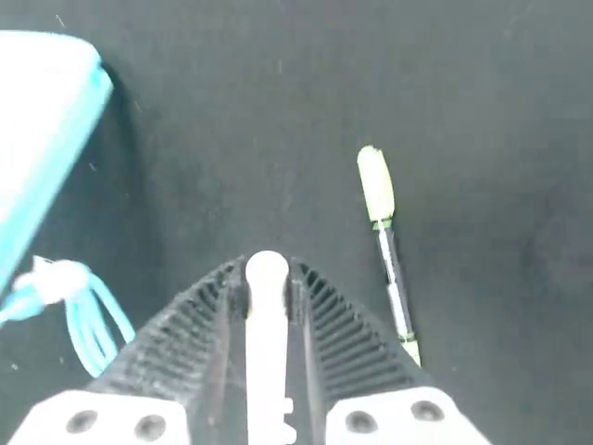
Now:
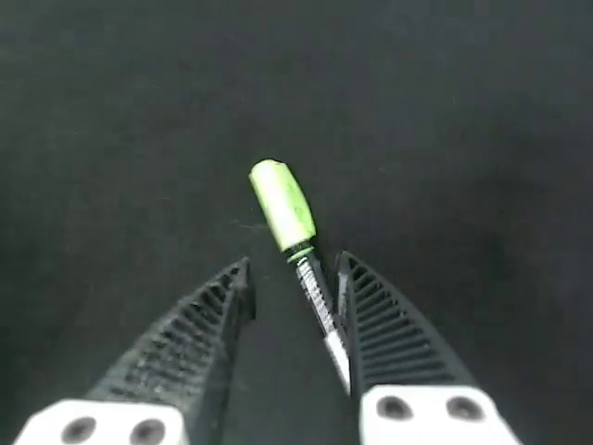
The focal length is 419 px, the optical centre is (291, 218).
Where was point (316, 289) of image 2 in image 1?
[388, 252]
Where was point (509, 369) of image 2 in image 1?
[519, 334]
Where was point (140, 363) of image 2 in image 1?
on the gripper
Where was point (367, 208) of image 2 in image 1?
[437, 197]
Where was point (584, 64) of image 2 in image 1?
out of view
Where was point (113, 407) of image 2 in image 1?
on the gripper
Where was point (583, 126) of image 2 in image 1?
out of view
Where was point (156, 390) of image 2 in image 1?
on the gripper
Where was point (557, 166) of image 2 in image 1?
out of view
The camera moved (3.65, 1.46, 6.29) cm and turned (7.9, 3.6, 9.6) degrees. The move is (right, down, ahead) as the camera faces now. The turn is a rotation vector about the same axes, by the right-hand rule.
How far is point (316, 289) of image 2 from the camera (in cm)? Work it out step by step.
Match in image 1: (388, 252)
Lens distortion: small
Without the rotation = (388, 252) rotated by (-7.9, -3.6, -9.6) degrees = (371, 295)
Disparity in x = 371 - 316 = 55 px
Pixels from centre = 371 - 291 = 80 px
Depth = (focal length * move right - pixels from centre * move ahead) / disparity = (419 * 3.65 - 80 * 6.29) / 55 = (1529.35 - 503.2) / 55 = 1026.15 / 55 = 18.7 cm
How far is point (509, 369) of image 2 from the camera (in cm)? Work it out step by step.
Match in image 1: (519, 334)
Lens distortion: small
Without the rotation = (519, 334) rotated by (-7.9, -3.6, -9.6) degrees = (516, 355)
Disparity in y = 355 - 369 = -14 px
Pixels from centre = 355 - 218 = 137 px
Depth = (focal length * move down - pixels from centre * move ahead) / disparity = (419 * 1.46 - 137 * 6.29) / (-14) = (611.74 - 861.73) / (-14) = -249.99 / (-14) = 17.9 cm
